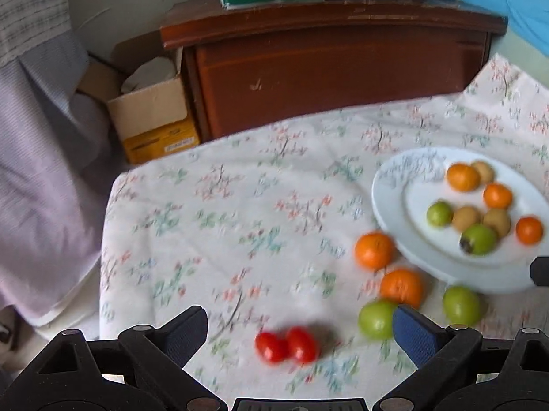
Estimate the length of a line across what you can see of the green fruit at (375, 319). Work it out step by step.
Actual size ~ 2.7 cm
Endpoints: (374, 339), (378, 299)
Size in pixels = sqrt((378 - 374)**2 + (339 - 299)**2) = 40 px
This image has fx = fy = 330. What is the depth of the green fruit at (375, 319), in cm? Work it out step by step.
Distance from the camera = focal length * actual size / size in pixels = 330 * 2.7 / 40 = 22.3 cm
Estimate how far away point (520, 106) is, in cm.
39.3
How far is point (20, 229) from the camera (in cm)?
36.8
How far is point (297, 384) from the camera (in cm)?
20.2
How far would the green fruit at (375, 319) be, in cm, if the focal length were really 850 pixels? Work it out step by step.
Distance from the camera = focal length * actual size / size in pixels = 850 * 2.7 / 40 = 57.4 cm
